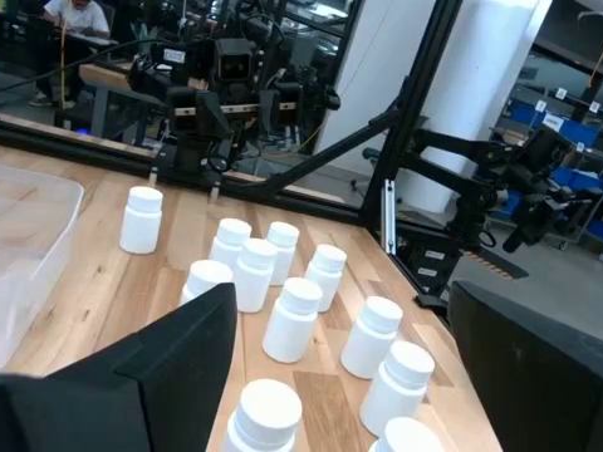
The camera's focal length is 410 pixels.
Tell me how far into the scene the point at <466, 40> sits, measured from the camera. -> Around 3356mm.
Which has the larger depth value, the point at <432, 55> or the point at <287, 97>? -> The point at <432, 55>.
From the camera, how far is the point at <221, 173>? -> Around 757mm.
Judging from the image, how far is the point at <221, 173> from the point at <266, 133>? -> Around 232mm.
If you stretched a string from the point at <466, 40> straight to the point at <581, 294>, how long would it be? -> Around 2320mm.
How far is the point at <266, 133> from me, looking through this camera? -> Around 550mm.
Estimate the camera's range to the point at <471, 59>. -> Around 3373mm.
